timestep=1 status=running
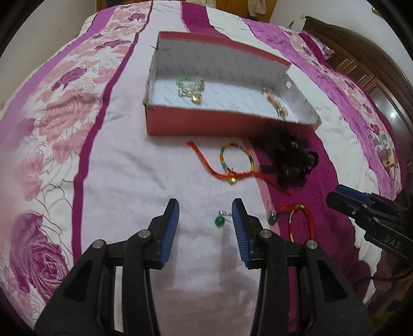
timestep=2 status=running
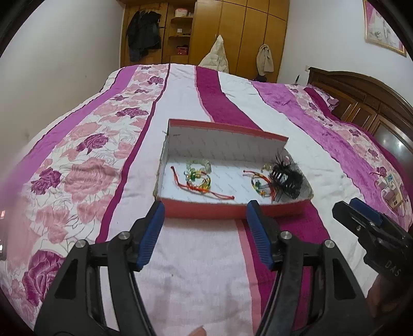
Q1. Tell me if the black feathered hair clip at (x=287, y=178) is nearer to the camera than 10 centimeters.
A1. No

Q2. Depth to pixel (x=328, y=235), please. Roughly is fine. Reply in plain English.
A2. The camera sees pixel (x=328, y=235) at a depth of 21 centimeters.

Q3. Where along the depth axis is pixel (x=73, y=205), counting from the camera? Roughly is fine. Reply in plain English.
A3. The distance between the camera and pixel (x=73, y=205) comes out to 20 centimeters.

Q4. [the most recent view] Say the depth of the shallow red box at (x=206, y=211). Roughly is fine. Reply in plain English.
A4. From the lens, the shallow red box at (x=206, y=211) is about 21 centimeters away.

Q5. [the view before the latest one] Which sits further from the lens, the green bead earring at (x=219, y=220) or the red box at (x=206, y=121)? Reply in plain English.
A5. Depth comparison of the red box at (x=206, y=121) and the green bead earring at (x=219, y=220): the farther is the red box.

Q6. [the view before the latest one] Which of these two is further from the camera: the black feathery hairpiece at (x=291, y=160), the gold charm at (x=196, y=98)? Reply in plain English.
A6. Between the gold charm at (x=196, y=98) and the black feathery hairpiece at (x=291, y=160), the one that lies farther from the camera is the gold charm.

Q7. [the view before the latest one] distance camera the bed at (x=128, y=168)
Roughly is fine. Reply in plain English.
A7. The bed at (x=128, y=168) lies at roughly 15 centimeters from the camera.

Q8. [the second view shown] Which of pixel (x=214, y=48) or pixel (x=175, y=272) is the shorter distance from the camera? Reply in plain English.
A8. Of pixel (x=214, y=48) and pixel (x=175, y=272), nearest the camera position is pixel (x=175, y=272).

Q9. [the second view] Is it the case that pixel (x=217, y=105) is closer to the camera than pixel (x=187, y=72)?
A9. Yes

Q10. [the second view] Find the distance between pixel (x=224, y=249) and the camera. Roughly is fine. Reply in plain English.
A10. The distance between the lens and pixel (x=224, y=249) is 19 centimeters.

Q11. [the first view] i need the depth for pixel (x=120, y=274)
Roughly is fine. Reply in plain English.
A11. The scene depth at pixel (x=120, y=274) is 10 centimeters.

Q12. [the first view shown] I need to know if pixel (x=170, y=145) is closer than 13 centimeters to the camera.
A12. No

